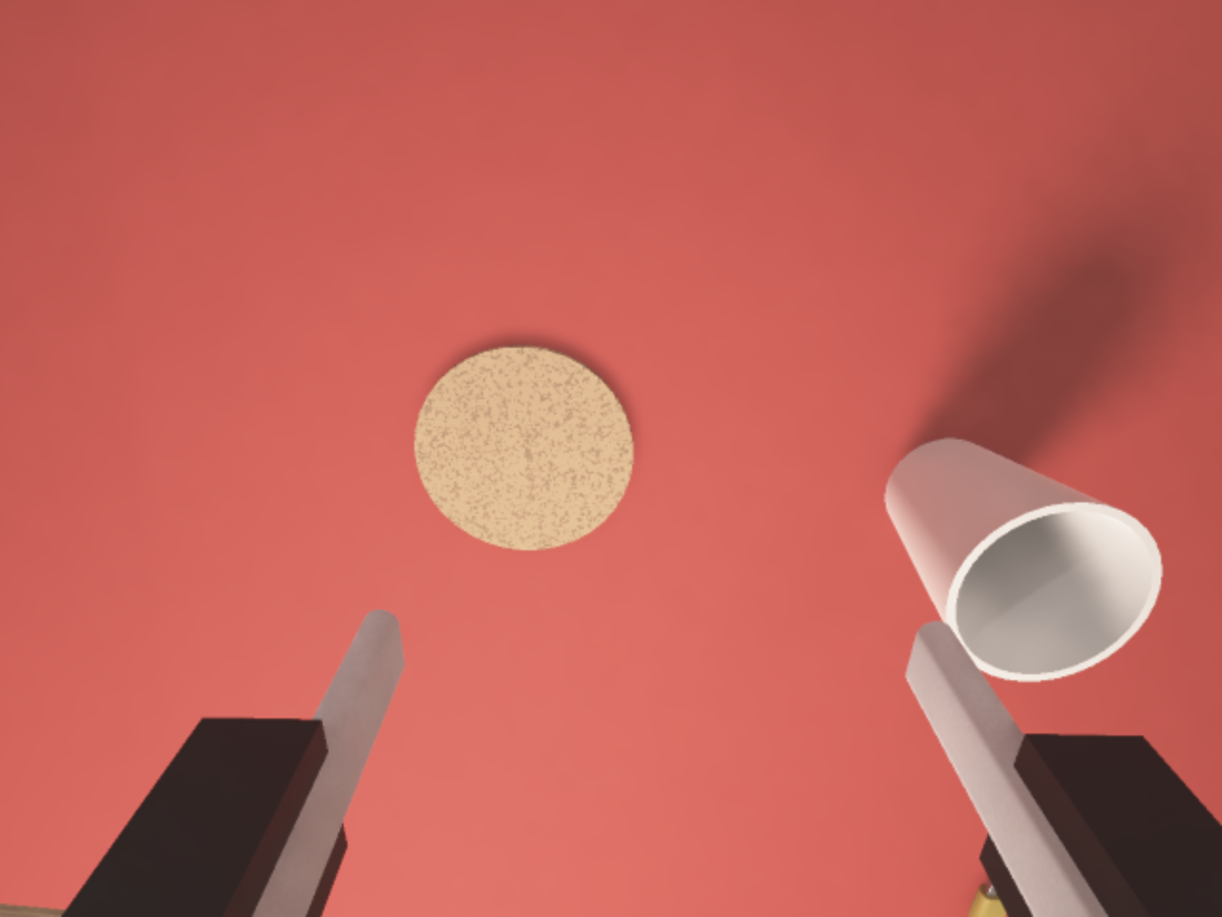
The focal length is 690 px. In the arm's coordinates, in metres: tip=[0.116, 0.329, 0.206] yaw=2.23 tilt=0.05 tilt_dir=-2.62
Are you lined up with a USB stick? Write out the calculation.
USB stick: pixel (986, 902)
Where the gripper would land: (630, 387)
Error right in the picture ≈ 0.214 m
Error up in the picture ≈ -0.299 m
Picture right, in the arm's axes = (cos(yaw), sin(yaw)) = (cos(2.23), sin(2.23)) = (-0.612, 0.790)
Picture up, in the arm's axes = (-sin(yaw), cos(yaw)) = (-0.790, -0.612)
Move = error right * picture right + error up * picture up = 0.214 * (-0.612, 0.790) + (-0.299) * (-0.790, -0.612) = (0.105, 0.352) m
New position = tip + move = (0.116, 0.329) + (0.105, 0.352) = (0.221, 0.681) m
Length of the move = sqrt(0.105^2 + 0.352^2) = 0.367 m
Lined up (within 0.02 m)? 0.367 >= 0.02, so no
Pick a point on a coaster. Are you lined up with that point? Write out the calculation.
Coaster: pixel (524, 447)
Where the gripper would land: (630, 387)
Error right in the picture ≈ -0.044 m
Error up in the picture ≈ -0.026 m
Picture right, in the arm's axes = (cos(yaw), sin(yaw)) = (cos(2.23), sin(2.23)) = (-0.612, 0.790)
Picture up, in the arm's axes = (-sin(yaw), cos(yaw)) = (-0.790, -0.612)
Move = error right * picture right + error up * picture up = -0.044 * (-0.612, 0.790) + (-0.026) * (-0.790, -0.612) = (0.047, -0.019) m
New position = tip + move = (0.116, 0.329) + (0.047, -0.019) = (0.163, 0.310) m
Length of the move = sqrt(0.047^2 + (-0.019)^2) = 0.051 m
Lined up (within 0.02 m)? 0.051 >= 0.02, so no
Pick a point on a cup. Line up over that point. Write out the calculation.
Cup: pixel (1032, 574)
Where the gripper would land: (630, 387)
Error right in the picture ≈ 0.161 m
Error up in the picture ≈ -0.060 m
Picture right, in the arm's axes = (cos(yaw), sin(yaw)) = (cos(2.23), sin(2.23)) = (-0.612, 0.790)
Picture up, in the arm's axes = (-sin(yaw), cos(yaw)) = (-0.790, -0.612)
Move = error right * picture right + error up * picture up = 0.161 * (-0.612, 0.790) + (-0.060) * (-0.790, -0.612) = (-0.051, 0.164) m
New position = tip + move = (0.116, 0.329) + (-0.051, 0.164) = (0.065, 0.493) m
Length of the move = sqrt((-0.051)^2 + 0.164^2) = 0.172 m
Lined up before moving (within 0.02 m)? 0.172 >= 0.02, so no
